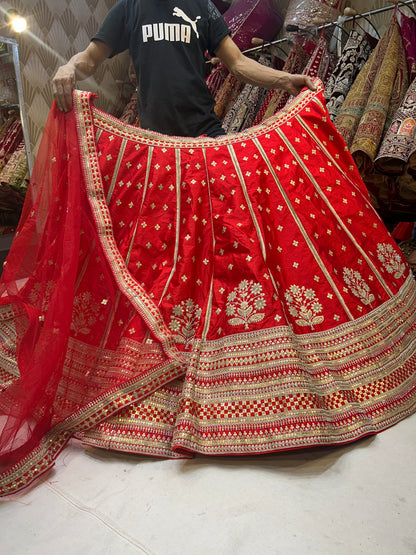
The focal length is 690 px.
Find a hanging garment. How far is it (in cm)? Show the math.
Location: (374, 97)
Edge pixels: (354, 159), (394, 15)
Apparent size = √((394 - 354)² + (159 - 15)²) = 149 px
Actual size ≈ 75.0 cm
Distance = focal length · actual size / apparent size = 690 · 75.0 / 149 = 347.3 cm
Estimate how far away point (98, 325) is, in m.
2.398
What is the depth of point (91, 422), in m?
2.226
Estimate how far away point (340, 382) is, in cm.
223.6
